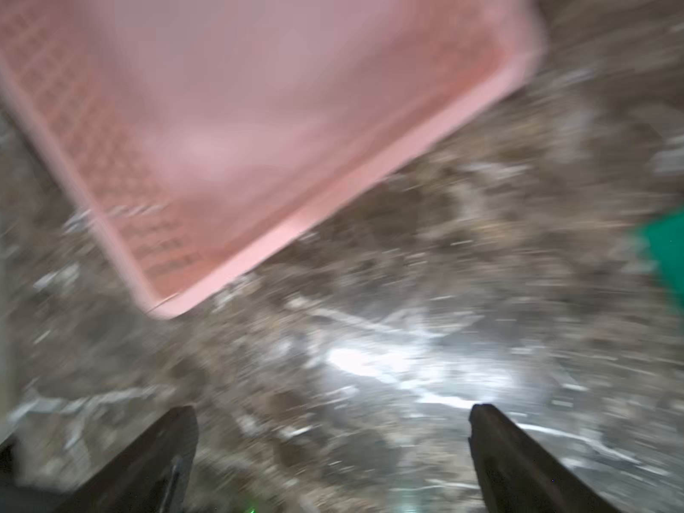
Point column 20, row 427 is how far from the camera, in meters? 0.293 m
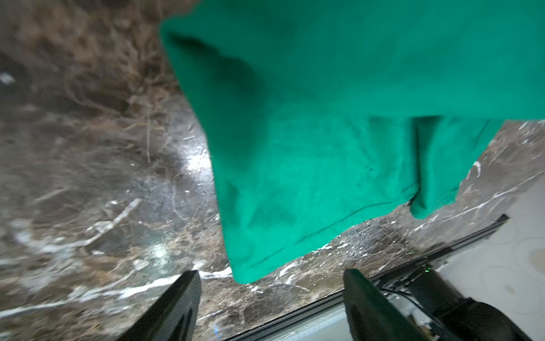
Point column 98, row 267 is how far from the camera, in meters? 0.119 m
